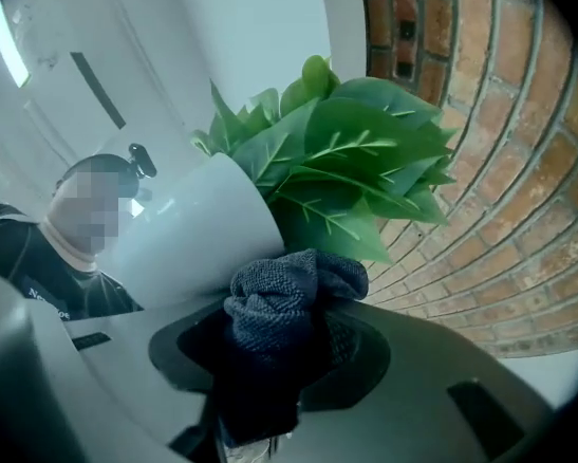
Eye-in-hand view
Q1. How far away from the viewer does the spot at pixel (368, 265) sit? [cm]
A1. 77.6cm

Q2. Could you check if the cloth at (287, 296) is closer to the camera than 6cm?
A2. no

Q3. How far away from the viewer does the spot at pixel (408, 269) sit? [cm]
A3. 50.3cm

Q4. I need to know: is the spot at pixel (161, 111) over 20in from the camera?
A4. yes

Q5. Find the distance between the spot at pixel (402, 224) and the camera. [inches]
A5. 17.6in

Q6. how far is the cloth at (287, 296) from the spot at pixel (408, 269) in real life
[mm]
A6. 605mm

